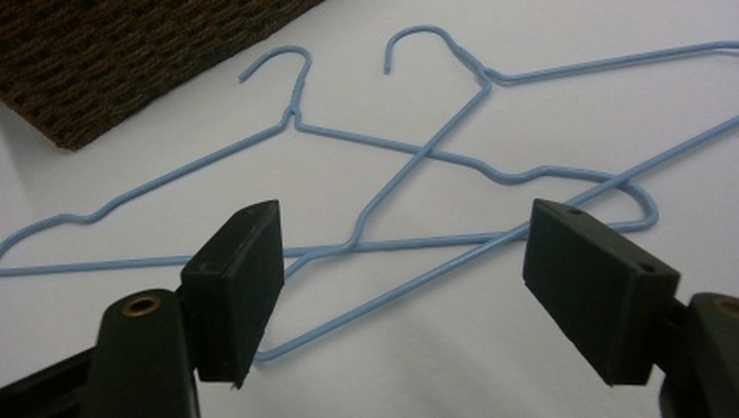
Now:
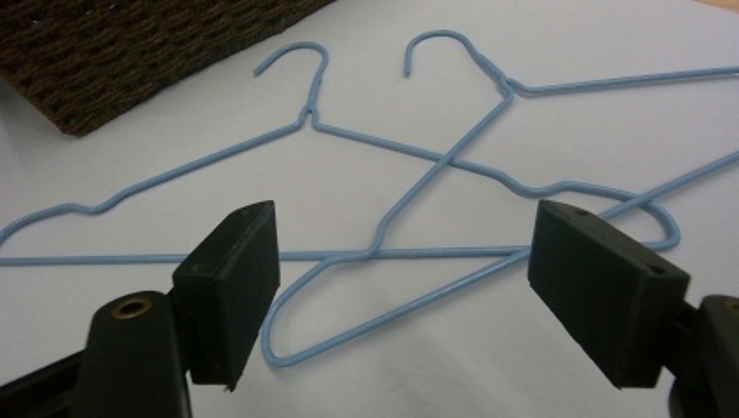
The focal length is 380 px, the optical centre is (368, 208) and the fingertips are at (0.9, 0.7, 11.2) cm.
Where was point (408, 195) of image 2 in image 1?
[387, 188]
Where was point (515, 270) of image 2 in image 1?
[491, 257]
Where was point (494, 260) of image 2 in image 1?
[470, 247]
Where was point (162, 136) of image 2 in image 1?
[153, 145]
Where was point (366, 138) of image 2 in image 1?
[347, 135]
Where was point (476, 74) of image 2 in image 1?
[455, 66]
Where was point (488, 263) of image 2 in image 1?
[465, 251]
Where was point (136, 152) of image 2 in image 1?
[128, 162]
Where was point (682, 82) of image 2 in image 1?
[663, 61]
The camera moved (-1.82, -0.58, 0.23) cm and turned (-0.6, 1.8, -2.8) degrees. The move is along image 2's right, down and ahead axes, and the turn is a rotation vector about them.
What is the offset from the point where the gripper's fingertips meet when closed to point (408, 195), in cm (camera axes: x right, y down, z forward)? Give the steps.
Same point in image 1: (387, 188)
Lens distortion: small
Corrected for the turn = (387, 188) rotated by (0.6, -1.8, 2.8) degrees = (376, 185)
Parallax in x = 376 - 408 = -32 px
Pixels from centre = 376 - 368 = 8 px
Depth = (focal length * move right - pixels from centre * move ahead) / parallax = (380 * (-1.82) - 8 * 0.23) / (-32) = (-691.6 - 1.84) / (-32) = -693.44 / (-32) = 21.7 cm
Right of the camera = (x - centre x) * depth / focal length = (408 - 368) * 21.7 / 380 = 2.3 cm
Down from the camera = (y - centre y) * depth / focal length = (195 - 208) * 21.7 / 380 = -0.7 cm
Offset = (right, down, depth) - fingertips = (2.3, -0.7, 21.7) - (0.9, 0.7, 11.2) = (1.4, -1.4, 10.5) cm
Between the fingers? no
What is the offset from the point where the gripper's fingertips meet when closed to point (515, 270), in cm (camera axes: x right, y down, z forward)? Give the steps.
Same point in image 1: (491, 257)
Lens distortion: small
Corrected for the turn = (491, 257) rotated by (0.6, -1.8, 2.8) degrees = (475, 258)
Parallax in x = 475 - 515 = -40 px
Pixels from centre = 475 - 368 = 107 px
Depth = (focal length * move right - pixels from centre * move ahead) / parallax = (380 * (-1.82) - 107 * 0.23) / (-40) = (-691.6 - 24.61) / (-40) = -716.21 / (-40) = 17.9 cm
Right of the camera = (x - centre x) * depth / focal length = (515 - 368) * 17.9 / 380 = 6.9 cm
Down from the camera = (y - centre y) * depth / focal length = (270 - 208) * 17.9 / 380 = 2.9 cm
Offset = (right, down, depth) - fingertips = (6.9, 2.9, 17.9) - (0.9, 0.7, 11.2) = (6.0, 2.2, 6.7) cm
Between the fingers? no
